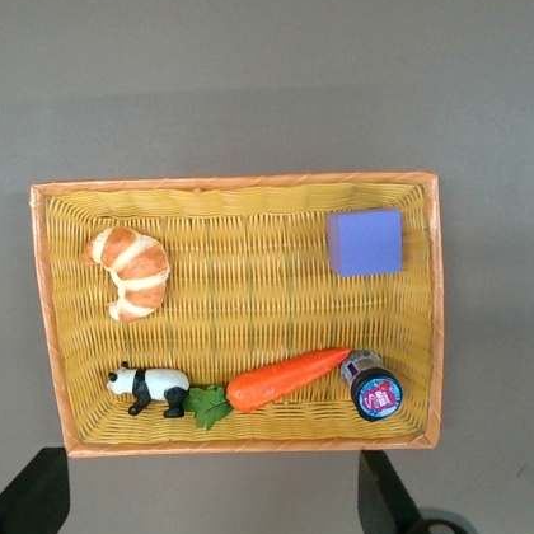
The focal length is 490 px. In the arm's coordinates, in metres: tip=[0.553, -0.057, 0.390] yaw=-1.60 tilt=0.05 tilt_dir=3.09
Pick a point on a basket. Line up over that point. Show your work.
Basket: pixel (256, 299)
Going straight down, the gripper lands at: (235, 301)
Gap right in the image ≈ 0.023 m
Gap up in the image ≈ 0.003 m
Image right, in the arm's axes = (cos(yaw), sin(yaw)) = (cos(-1.60), sin(-1.60)) = (-0.029, -1.000)
Image up, in the arm's axes = (-sin(yaw), cos(yaw)) = (1.000, -0.029)
Move = gap right * image right + gap up * image up = 0.023 * (-0.029, -1.000) + 0.003 * (1.000, -0.029) = (0.002, -0.023) m
New position = tip + move = (0.553, -0.057) + (0.002, -0.023) = (0.555, -0.080) m
Distance to move = sqrt(0.002^2 + (-0.023)^2) = 0.023 m
Lined up before the move (within 0.02 m)? 0.023 >= 0.02, so no
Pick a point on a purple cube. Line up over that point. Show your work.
Purple cube: pixel (362, 237)
Going straight down, the gripper lands at: (235, 301)
Gap right in the image ≈ 0.125 m
Gap up in the image ≈ 0.072 m
Image right, in the arm's axes = (cos(yaw), sin(yaw)) = (cos(-1.60), sin(-1.60)) = (-0.029, -1.000)
Image up, in the arm's axes = (-sin(yaw), cos(yaw)) = (1.000, -0.029)
Move = gap right * image right + gap up * image up = 0.125 * (-0.029, -1.000) + 0.072 * (1.000, -0.029) = (0.068, -0.127) m
New position = tip + move = (0.553, -0.057) + (0.068, -0.127) = (0.621, -0.184) m
Distance to move = sqrt(0.068^2 + (-0.127)^2) = 0.144 m
Lined up before the move (within 0.02 m)? 0.144 >= 0.02, so no
